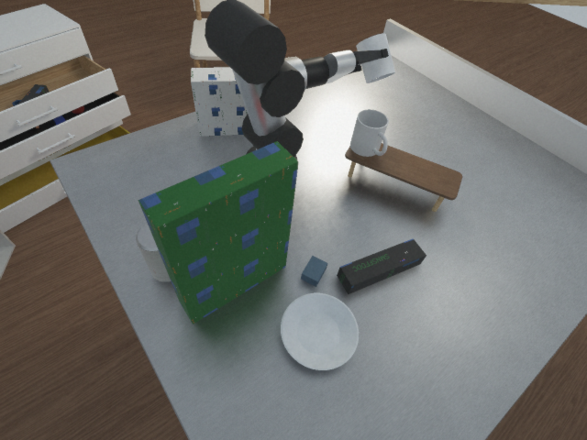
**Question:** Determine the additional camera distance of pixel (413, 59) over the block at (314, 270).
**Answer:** Approximately 582 mm

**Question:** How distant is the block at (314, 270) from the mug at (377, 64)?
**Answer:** Approximately 527 mm

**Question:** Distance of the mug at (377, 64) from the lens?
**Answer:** Approximately 855 mm

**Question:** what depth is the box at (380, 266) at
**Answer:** Approximately 722 mm

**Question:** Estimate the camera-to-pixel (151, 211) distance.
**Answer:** Approximately 432 mm

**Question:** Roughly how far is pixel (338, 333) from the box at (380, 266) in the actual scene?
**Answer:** Approximately 162 mm

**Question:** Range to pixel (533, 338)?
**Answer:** Approximately 692 mm

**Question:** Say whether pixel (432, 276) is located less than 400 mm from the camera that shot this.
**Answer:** Nope

